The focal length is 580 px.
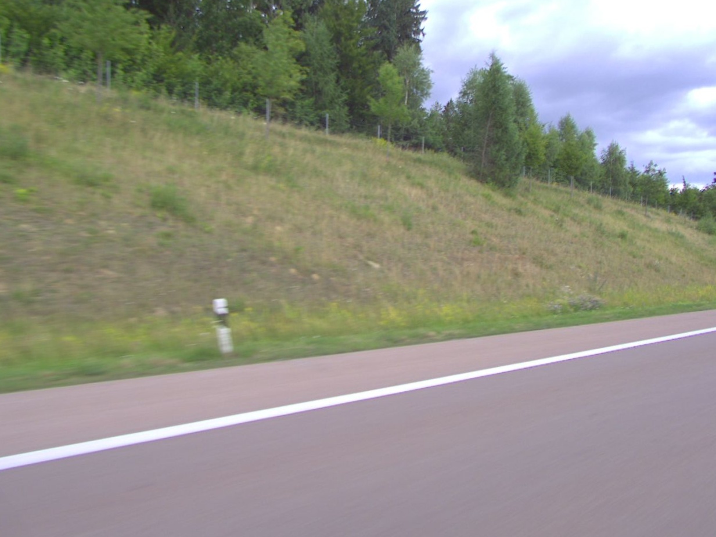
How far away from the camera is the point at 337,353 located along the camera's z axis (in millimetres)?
10555

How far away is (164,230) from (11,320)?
6542 mm

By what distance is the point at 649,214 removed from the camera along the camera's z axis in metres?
65.9

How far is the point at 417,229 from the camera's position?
26.5m

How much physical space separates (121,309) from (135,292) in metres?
0.97

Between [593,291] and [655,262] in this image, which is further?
[655,262]

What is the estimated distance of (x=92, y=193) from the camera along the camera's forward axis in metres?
17.2

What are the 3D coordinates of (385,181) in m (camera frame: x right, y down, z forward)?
(1.54, -4.69, 32.43)

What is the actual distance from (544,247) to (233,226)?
2011 centimetres

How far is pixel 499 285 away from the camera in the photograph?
24.0 meters

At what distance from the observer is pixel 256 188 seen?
23485 millimetres

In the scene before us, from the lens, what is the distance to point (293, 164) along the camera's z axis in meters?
28.2

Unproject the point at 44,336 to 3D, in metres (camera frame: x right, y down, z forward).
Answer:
(-5.70, 1.19, 10.15)

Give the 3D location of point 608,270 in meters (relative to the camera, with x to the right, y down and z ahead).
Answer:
(14.21, 0.13, 33.78)

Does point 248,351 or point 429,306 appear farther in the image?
point 429,306

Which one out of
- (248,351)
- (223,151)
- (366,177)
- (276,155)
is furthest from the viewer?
(366,177)

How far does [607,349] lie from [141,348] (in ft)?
29.0

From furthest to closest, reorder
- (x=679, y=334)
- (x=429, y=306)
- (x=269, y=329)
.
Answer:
(x=429, y=306), (x=679, y=334), (x=269, y=329)

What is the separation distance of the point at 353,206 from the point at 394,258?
425 centimetres

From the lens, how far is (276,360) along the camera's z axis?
9.69 meters

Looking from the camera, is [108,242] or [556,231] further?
[556,231]

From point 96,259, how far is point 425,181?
25122mm

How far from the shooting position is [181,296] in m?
14.0
